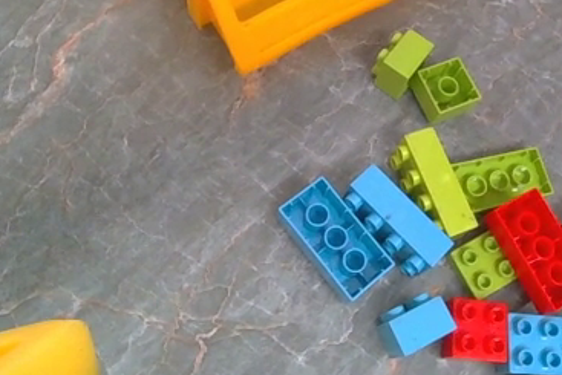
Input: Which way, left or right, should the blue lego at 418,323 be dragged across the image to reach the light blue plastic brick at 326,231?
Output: Left
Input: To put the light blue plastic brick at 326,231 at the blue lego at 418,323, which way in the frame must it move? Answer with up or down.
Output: Down
